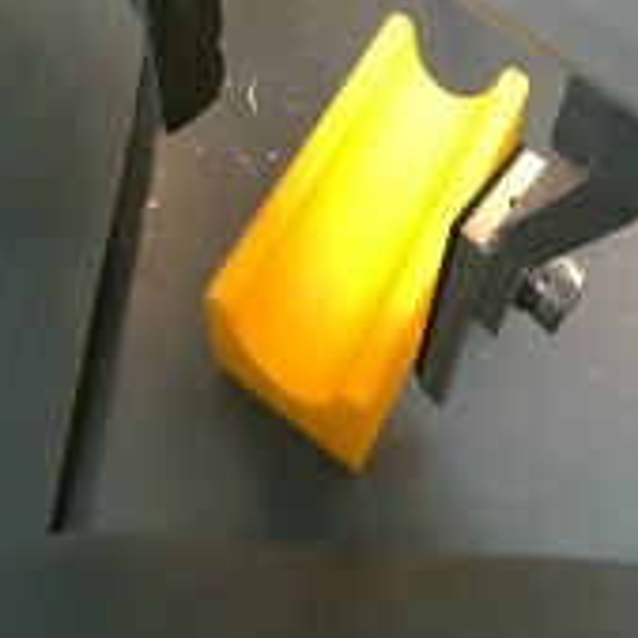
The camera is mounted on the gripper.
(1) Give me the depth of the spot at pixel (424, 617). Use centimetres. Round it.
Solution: about 12 centimetres
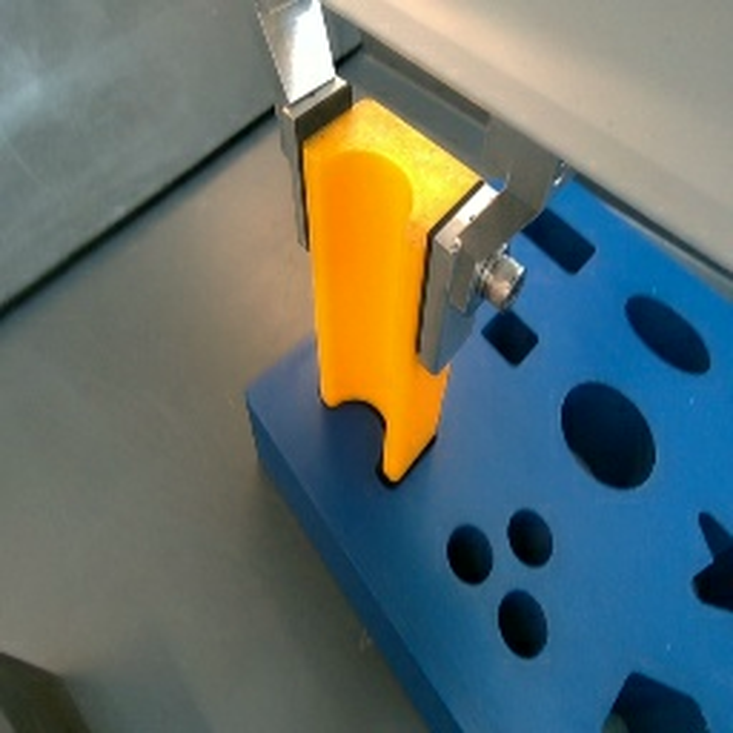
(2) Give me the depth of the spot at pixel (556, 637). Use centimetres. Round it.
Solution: about 17 centimetres
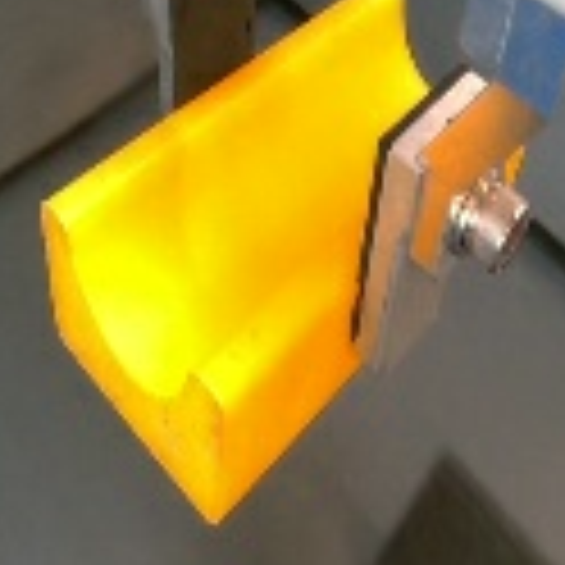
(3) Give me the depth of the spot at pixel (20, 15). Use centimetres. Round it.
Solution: about 32 centimetres
